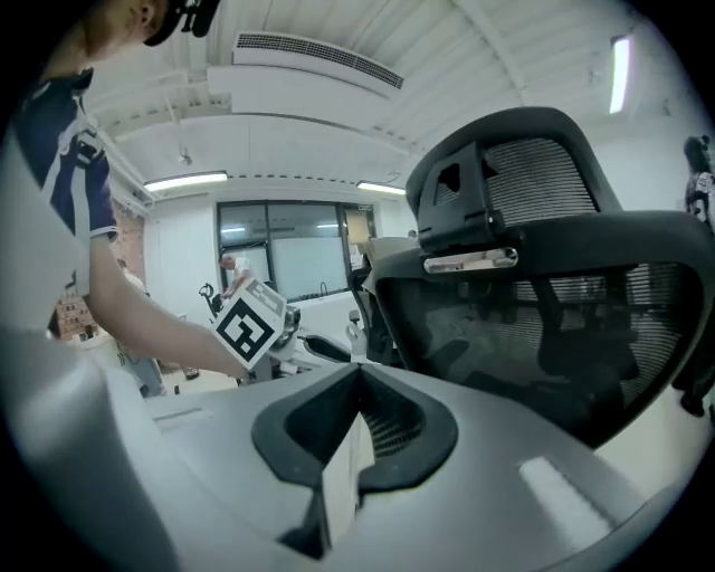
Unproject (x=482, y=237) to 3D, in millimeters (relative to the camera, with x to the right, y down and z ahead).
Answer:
(95, -37, 114)

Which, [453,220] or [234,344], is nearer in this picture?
[453,220]

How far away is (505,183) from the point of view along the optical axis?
5.18 inches

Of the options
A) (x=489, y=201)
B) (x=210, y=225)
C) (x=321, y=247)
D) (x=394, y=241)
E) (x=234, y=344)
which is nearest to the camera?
(x=489, y=201)

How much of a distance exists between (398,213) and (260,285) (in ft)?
14.448

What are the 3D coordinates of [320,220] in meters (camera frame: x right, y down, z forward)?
(-0.913, -1.396, 3.530)

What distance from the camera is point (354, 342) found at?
241mm

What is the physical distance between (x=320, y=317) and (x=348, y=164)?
8.741 ft

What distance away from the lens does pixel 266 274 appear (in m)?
2.941

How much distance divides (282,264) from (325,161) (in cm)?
204.2

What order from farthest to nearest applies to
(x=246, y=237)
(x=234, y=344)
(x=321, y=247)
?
(x=321, y=247) → (x=246, y=237) → (x=234, y=344)

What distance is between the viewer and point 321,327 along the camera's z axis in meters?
2.388

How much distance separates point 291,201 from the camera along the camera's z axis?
3.182 metres

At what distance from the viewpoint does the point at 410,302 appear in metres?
0.311

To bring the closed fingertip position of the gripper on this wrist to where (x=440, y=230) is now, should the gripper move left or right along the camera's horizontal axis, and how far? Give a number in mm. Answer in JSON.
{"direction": "right", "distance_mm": 79}

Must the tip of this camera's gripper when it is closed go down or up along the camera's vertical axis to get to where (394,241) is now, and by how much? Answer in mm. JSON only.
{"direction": "up", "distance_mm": 276}

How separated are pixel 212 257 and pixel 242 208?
1136 millimetres

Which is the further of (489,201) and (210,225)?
(210,225)

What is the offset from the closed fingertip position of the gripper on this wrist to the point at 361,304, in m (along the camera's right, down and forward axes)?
(0.007, 0.075, 0.926)

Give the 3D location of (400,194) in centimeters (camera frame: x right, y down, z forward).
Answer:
(96.7, -219.8, 382.3)

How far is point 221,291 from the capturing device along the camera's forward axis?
244.5 cm

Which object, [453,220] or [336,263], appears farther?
[336,263]

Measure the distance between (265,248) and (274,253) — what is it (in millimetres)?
193

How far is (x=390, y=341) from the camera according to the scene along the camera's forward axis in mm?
995

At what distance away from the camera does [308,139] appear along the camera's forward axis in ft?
6.024

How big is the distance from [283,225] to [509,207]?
363.4 cm

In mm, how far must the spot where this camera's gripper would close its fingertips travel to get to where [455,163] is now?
202
